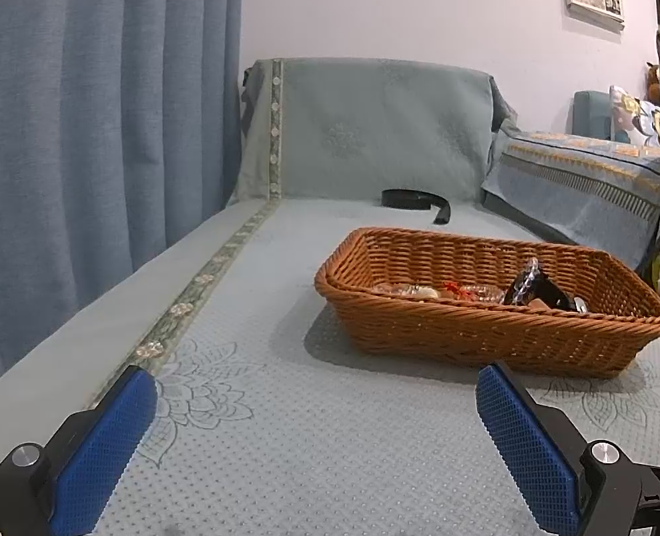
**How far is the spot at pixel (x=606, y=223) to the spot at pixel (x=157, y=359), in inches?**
27.9 inches

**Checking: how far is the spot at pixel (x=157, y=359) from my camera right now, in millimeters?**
308 millimeters

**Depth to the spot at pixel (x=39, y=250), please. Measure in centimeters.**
41.6 centimeters

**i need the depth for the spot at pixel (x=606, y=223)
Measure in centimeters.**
60.1 centimeters

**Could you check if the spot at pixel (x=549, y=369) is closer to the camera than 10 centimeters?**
No

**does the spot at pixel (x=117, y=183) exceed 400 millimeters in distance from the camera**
Yes

